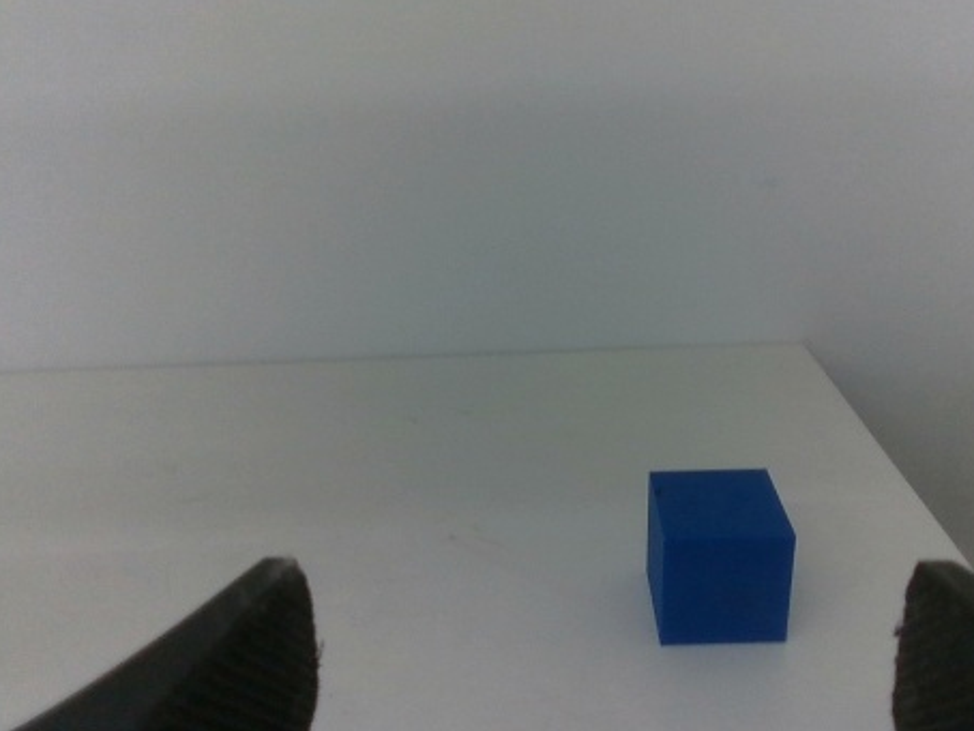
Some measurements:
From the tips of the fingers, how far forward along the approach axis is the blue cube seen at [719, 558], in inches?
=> 8.6 in forward.
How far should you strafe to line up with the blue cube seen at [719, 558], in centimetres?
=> Probably 5.4 cm right.
